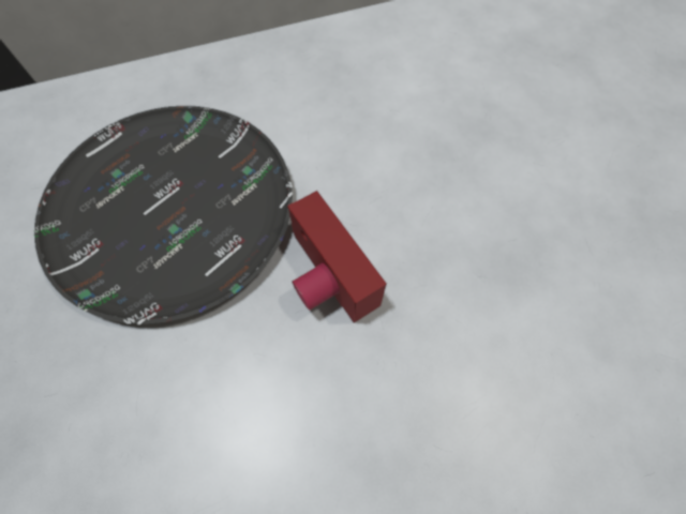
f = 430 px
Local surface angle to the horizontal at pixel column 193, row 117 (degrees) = 30
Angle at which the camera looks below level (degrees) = 65
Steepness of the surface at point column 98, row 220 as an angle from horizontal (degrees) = 0
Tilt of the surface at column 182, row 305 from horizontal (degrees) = 27
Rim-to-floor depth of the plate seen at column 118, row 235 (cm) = 1.0
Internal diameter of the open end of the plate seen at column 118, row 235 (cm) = 18.4
